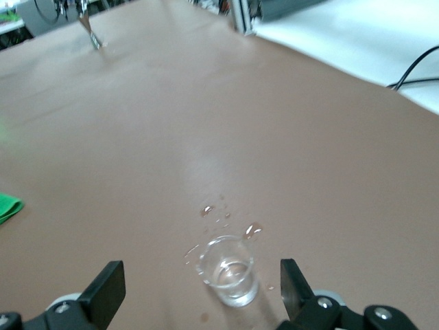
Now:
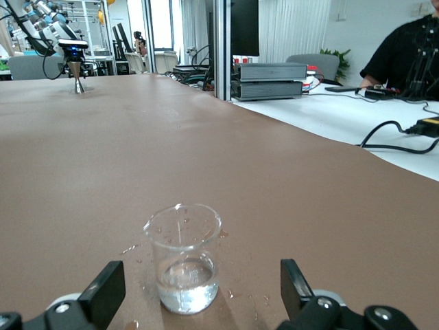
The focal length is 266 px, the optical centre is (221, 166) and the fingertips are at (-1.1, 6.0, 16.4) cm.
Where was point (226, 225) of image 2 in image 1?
[261, 216]
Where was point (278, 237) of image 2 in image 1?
[305, 226]
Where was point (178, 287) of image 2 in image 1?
[227, 286]
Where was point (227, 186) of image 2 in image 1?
[258, 168]
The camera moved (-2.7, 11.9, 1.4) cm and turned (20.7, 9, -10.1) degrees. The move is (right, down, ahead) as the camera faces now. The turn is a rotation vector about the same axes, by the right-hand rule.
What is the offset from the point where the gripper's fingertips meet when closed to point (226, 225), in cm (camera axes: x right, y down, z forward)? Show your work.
In image 1: (261, 216)
Lens distortion: small
Without the rotation = (261, 216) rotated by (-20.7, -9, 10.1) degrees = (201, 330)
Disparity in y = 330 - 225 = 105 px
Pixels from centre = 330 - 166 = 164 px
Depth = (focal length × move down - pixels from centre × move ahead) / disparity = (266 × 11.9 - 164 × 1.4) / 105 = (3165.4 - 229.6) / 105 = 2935.8 / 105 = 28.0 cm
Right of the camera = (x - centre x) × depth / focal length = (226 - 221) × 28.0 / 266 = 0.5 cm
Down from the camera = (y - centre y) × depth / focal length = (225 - 166) × 28.0 / 266 = 6.2 cm
From the fingertips = (right, down, depth) - fingertips = (0.5, 6.2, 28.0) - (-1.1, 6.0, 16.4) = (1.6, 0.2, 11.6) cm
Between the fingers? no
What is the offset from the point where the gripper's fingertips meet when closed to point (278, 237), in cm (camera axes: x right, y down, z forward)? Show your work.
In image 1: (305, 226)
Lens distortion: small
Without the rotation = (305, 226) rotated by (-20.7, -9, 10.1) degrees = (249, 350)
Disparity in y = 350 - 237 = 113 px
Pixels from centre = 350 - 166 = 184 px
Depth = (focal length × move down - pixels from centre × move ahead) / disparity = (266 × 11.9 - 184 × 1.4) / 113 = (3165.4 - 257.6) / 113 = 2907.8 / 113 = 25.7 cm
Right of the camera = (x - centre x) × depth / focal length = (278 - 221) × 25.7 / 266 = 5.5 cm
Down from the camera = (y - centre y) × depth / focal length = (237 - 166) × 25.7 / 266 = 6.9 cm
From the fingertips = (right, down, depth) - fingertips = (5.5, 6.9, 25.7) - (-1.1, 6.0, 16.4) = (6.6, 0.9, 9.3) cm
Between the fingers? no
